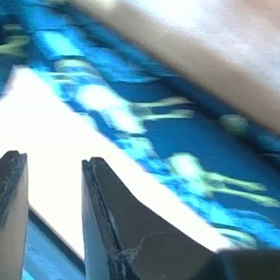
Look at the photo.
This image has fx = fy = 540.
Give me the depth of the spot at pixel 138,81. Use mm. 154 mm
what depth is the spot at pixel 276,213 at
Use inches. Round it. 5 in
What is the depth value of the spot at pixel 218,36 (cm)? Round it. 13 cm
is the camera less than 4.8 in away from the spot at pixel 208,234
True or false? False
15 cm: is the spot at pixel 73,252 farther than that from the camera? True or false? True
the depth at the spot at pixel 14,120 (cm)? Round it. 27 cm
